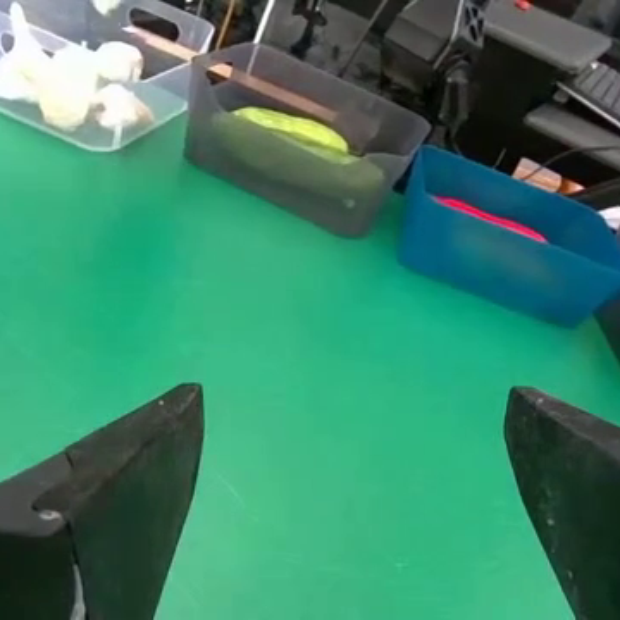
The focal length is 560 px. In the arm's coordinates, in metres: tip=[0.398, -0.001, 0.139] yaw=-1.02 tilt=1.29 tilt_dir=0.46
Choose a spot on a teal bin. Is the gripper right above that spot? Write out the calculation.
Teal bin: pixel (555, 278)
Spot straight below the gripper: below the picture
Offset right in the picture ≈ 0.241 m
Offset up in the picture ≈ 0.298 m
Picture right, in the arm's axes = (cos(yaw), sin(yaw)) = (cos(-1.02), sin(-1.02)) = (0.523, -0.852)
Picture up, in the arm's axes = (-sin(yaw), cos(yaw)) = (0.852, 0.523)
Move = offset right * picture right + offset up * picture up = 0.241 * (0.523, -0.852) + 0.298 * (0.852, 0.523) = (0.380, -0.049) m
Target = tip + move = (0.398, -0.001) + (0.380, -0.049) = (0.778, -0.050) m
Length of the move = sqrt(0.380^2 + (-0.049)^2) = 0.383 m
Lined up (within 0.02 m)? 0.383 >= 0.02, so no
